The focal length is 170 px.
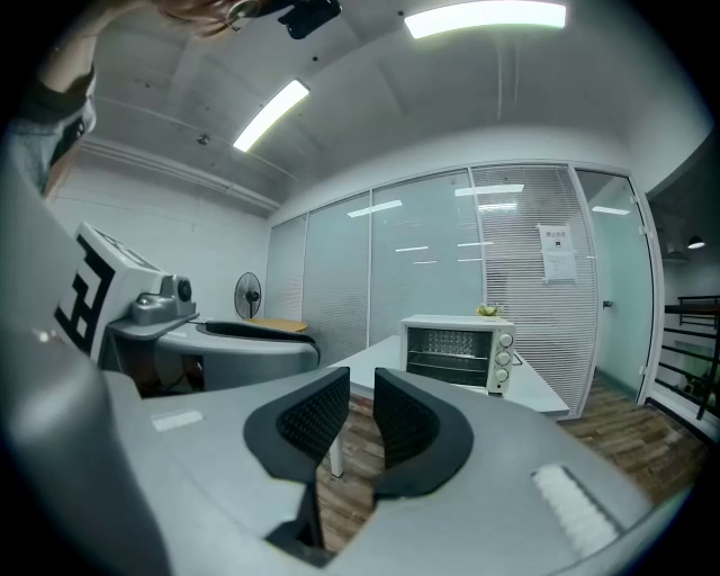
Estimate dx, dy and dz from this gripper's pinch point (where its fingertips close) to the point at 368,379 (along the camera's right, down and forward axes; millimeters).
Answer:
(37, 366, 590)

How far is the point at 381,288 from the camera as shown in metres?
1.759

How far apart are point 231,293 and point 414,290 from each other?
2.921 meters

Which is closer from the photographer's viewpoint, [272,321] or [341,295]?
[341,295]

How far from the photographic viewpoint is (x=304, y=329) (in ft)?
6.185

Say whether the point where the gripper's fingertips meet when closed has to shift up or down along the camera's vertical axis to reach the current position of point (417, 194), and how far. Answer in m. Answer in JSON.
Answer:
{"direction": "up", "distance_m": 1.015}

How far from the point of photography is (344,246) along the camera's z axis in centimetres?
205.9

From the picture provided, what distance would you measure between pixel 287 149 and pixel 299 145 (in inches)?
9.44

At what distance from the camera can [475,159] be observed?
1.307m

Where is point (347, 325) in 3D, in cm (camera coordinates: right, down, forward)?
(-17.1, 47.6, 195.8)

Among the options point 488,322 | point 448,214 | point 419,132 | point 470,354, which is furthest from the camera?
point 419,132

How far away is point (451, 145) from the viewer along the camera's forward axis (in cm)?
143.6

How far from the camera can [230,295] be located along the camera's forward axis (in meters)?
2.506

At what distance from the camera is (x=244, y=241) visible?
2.759 meters

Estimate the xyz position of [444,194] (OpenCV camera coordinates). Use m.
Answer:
(0.827, -0.905, 1.475)

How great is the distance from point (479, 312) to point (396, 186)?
1.550 metres

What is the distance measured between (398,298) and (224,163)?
11.997ft

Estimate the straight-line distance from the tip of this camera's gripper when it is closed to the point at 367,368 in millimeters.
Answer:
807

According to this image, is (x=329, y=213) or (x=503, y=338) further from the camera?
(x=329, y=213)

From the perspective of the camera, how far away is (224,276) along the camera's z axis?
8.042ft

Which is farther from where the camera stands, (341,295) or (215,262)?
(215,262)

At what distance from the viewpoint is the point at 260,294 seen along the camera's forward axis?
2.831 meters

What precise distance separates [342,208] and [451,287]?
5.399ft

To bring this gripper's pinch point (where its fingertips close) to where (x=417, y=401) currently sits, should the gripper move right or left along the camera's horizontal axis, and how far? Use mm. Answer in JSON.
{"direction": "right", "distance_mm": 32}

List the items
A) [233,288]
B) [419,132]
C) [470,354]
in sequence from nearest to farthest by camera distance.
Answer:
[470,354] < [419,132] < [233,288]

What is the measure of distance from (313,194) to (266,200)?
3.406 feet

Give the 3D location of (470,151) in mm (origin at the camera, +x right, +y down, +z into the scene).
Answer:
(1146, -1407, 1328)
